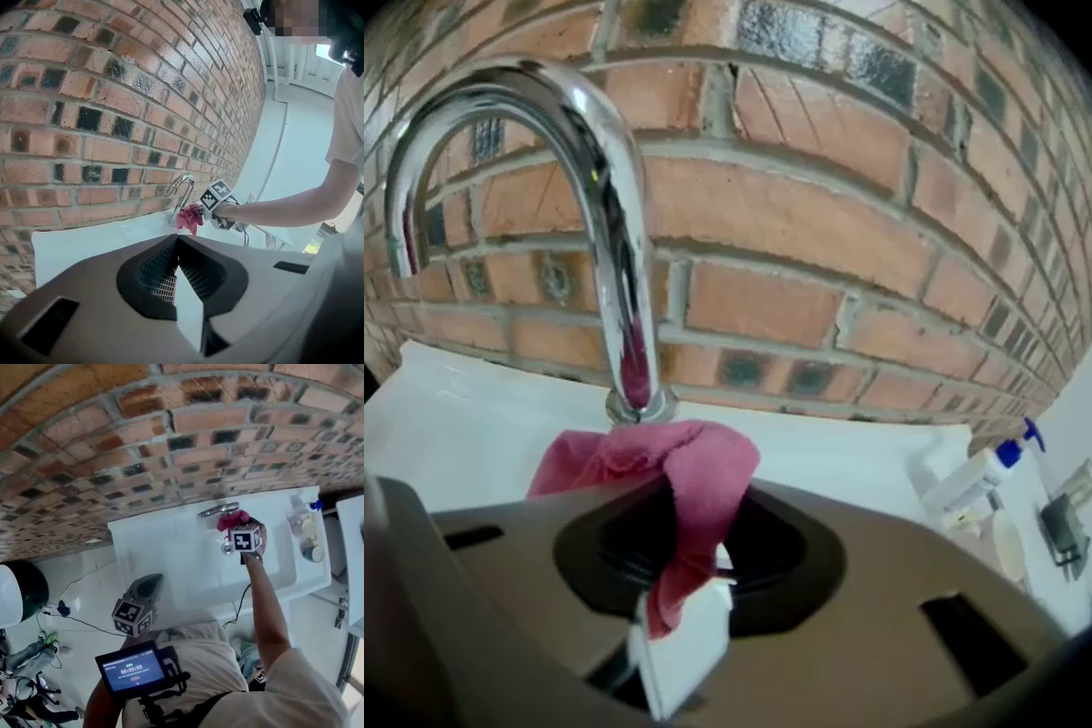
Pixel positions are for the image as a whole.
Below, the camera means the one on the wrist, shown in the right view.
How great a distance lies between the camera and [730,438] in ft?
0.319

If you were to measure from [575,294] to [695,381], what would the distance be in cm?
12.7

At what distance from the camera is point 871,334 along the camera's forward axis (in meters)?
0.168

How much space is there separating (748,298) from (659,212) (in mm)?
80

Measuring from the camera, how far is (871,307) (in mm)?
153

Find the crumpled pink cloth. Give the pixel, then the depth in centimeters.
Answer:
[656,470], 8.8 centimeters

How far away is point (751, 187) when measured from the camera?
0.339 feet

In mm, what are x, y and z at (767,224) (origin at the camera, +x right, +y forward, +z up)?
(25, 117, 85)

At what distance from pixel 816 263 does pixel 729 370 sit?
0.358 feet

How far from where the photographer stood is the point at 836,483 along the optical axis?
20.9cm

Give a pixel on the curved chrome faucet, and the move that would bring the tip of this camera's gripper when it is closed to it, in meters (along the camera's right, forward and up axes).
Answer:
[608, 214], offset (-0.014, -0.059, 0.094)

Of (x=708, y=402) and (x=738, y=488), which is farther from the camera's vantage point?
(x=708, y=402)

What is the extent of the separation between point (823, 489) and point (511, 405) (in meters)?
0.355

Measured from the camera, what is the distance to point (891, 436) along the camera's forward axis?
247mm

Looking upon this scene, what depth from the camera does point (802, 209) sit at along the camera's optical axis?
112mm

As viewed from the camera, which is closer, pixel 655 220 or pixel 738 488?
pixel 738 488

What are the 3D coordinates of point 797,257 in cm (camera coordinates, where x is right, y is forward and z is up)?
(4.6, 13.0, 6.9)

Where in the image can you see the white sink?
(451,413)

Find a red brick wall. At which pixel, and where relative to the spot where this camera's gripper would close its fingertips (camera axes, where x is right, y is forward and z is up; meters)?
(847, 214), offset (0.097, 0.006, 0.146)

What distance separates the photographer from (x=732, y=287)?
0.143 meters
